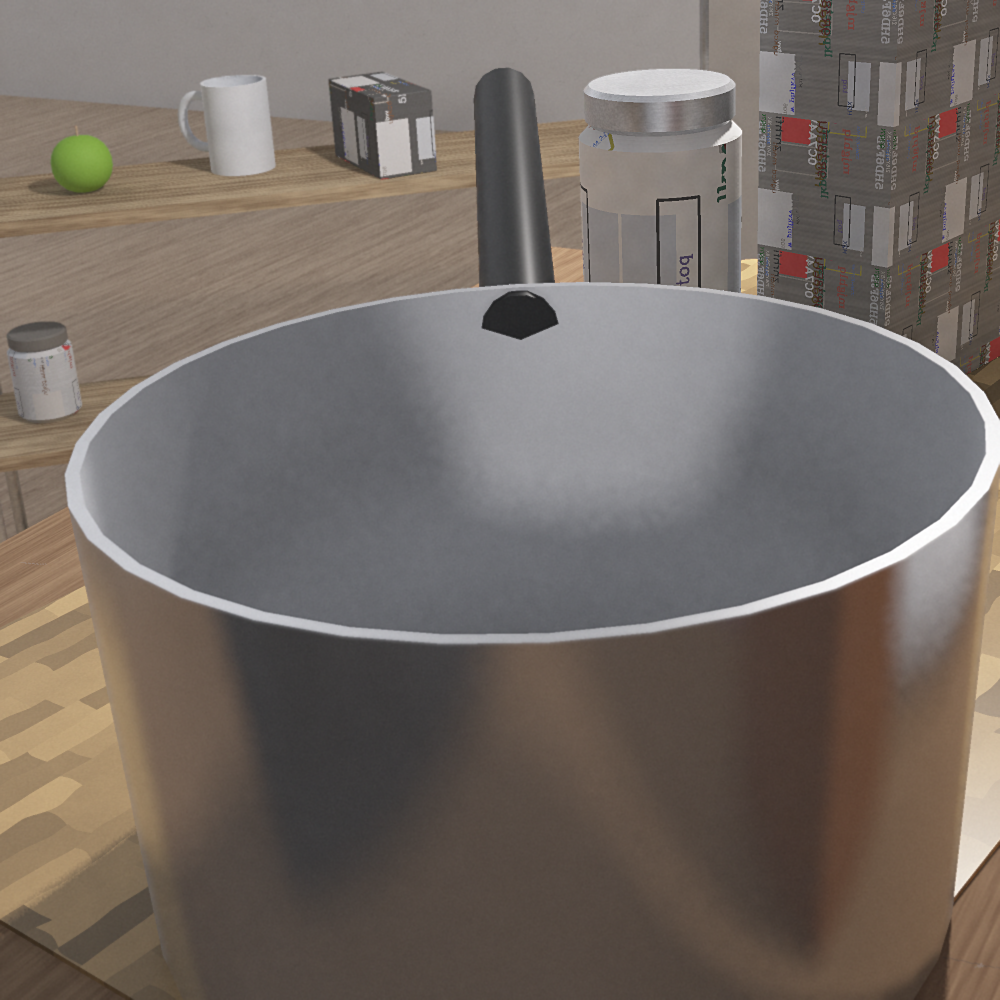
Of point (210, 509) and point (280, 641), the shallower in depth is point (280, 641).
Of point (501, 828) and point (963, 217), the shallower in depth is point (501, 828).
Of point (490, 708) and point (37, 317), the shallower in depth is point (490, 708).
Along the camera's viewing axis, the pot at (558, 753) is 27.9 cm out.
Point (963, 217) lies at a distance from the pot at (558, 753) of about 43.9 cm.
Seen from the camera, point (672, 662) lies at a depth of 27.4 cm.
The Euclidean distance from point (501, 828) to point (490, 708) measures 2.5 cm.
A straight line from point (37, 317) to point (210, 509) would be 263.4 cm long.
